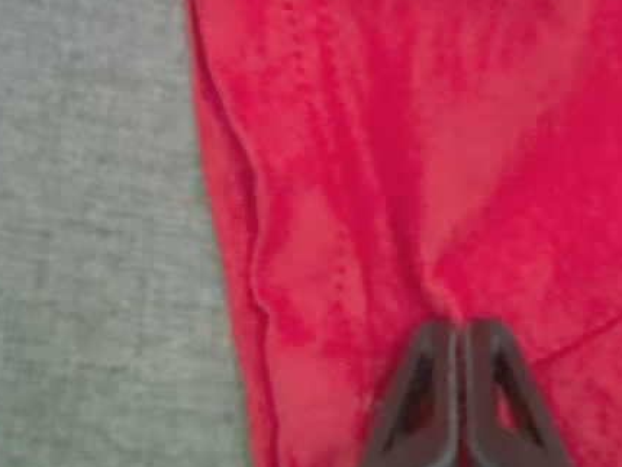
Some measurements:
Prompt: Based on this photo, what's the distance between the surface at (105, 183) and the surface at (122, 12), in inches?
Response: 1 in

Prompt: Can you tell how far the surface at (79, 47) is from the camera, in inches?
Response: 4 in

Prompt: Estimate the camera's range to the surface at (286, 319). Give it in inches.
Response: 4 in

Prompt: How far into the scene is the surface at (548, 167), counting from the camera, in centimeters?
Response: 11 cm

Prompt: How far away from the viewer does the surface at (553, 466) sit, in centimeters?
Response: 7 cm

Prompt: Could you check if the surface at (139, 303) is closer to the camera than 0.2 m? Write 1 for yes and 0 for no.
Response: 1

